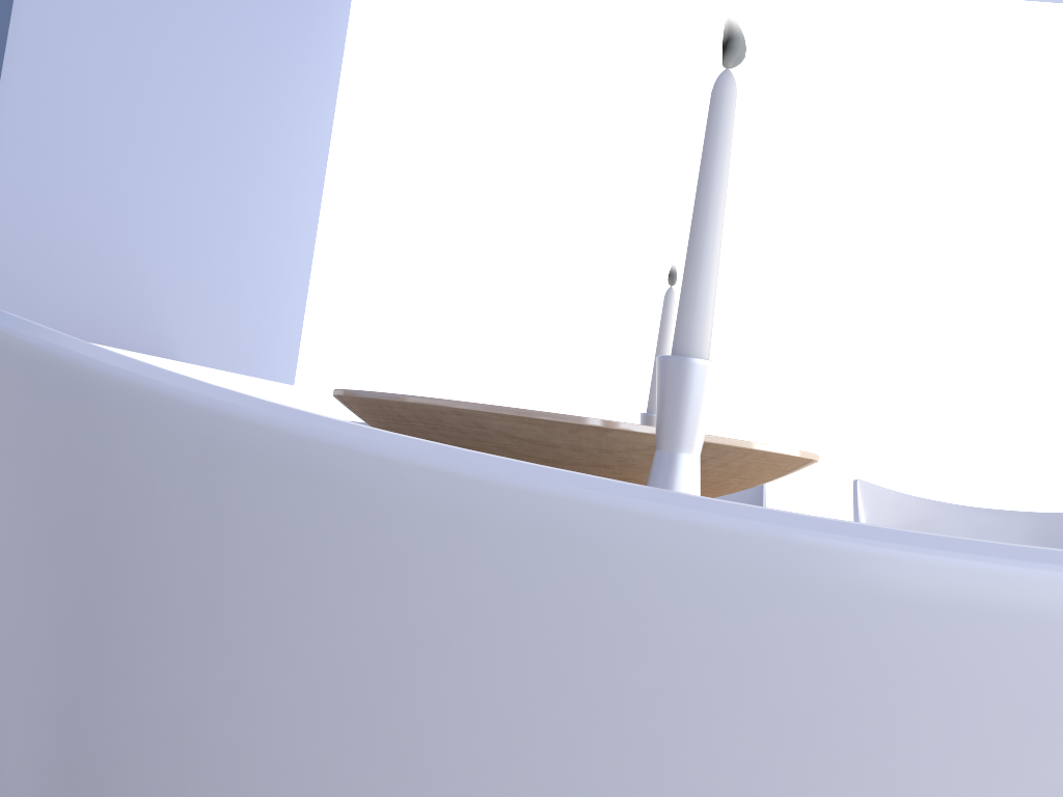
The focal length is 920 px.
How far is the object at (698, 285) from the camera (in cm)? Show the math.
Edges: (725, 27), (679, 492)
Physical size ≈ 29.5 cm
Apparent size = √((725 - 679)² + (492 - 27)²) = 467 px
Depth = focal length · physical size / apparent size = 920 · 29.5 / 467 = 58.1 cm
